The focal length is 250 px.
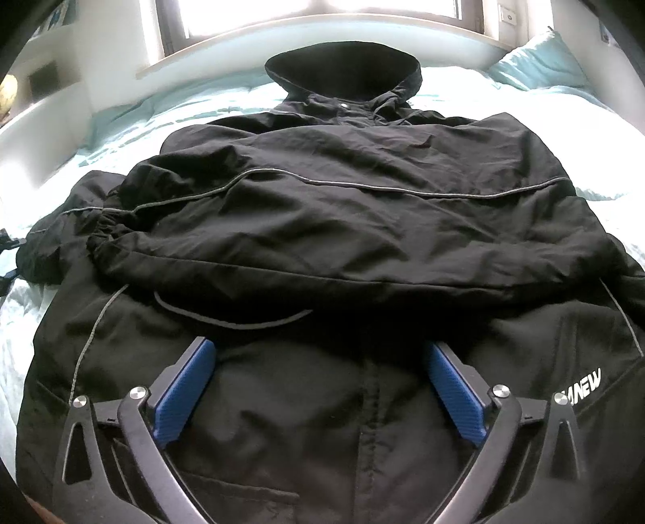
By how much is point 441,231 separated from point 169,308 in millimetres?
154

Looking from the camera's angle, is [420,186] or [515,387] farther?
[420,186]

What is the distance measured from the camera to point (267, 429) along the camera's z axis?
0.083 m

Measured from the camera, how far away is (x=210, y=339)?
0.111 metres

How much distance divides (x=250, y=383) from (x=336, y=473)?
0.176ft

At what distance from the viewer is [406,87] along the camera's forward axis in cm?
26.4

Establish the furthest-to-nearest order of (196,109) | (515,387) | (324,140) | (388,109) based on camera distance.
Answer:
(196,109)
(388,109)
(324,140)
(515,387)

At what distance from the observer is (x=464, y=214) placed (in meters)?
0.130

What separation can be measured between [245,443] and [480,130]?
0.299 m

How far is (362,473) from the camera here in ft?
0.236

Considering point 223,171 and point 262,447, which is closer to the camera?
point 262,447

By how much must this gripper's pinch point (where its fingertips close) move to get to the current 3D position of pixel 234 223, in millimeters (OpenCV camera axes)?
(-49, -62, 0)

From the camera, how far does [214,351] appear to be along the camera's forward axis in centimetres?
10.3

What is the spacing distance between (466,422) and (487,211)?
0.415 feet

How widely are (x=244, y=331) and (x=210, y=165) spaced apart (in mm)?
126

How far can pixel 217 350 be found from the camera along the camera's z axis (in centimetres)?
10.8

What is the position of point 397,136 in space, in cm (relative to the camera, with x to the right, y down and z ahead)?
(6.6, -11.5, 18.5)

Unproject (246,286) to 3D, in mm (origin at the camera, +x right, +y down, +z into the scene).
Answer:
(-34, 8, 108)

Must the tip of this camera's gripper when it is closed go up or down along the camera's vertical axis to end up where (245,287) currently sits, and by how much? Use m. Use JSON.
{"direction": "up", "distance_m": 0.028}

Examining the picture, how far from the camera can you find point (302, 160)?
16.5 centimetres

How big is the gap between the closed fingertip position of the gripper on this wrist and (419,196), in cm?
9.9

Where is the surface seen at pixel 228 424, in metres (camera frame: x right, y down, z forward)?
(-0.038, 0.065, 0.083)

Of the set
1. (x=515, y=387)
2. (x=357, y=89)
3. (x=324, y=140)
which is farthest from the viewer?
(x=357, y=89)

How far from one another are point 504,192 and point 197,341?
0.205 metres

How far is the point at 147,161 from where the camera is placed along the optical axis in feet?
0.530

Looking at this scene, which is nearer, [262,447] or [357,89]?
[262,447]

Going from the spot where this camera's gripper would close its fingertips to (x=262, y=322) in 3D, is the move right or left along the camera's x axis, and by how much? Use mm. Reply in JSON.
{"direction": "left", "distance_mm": 29}
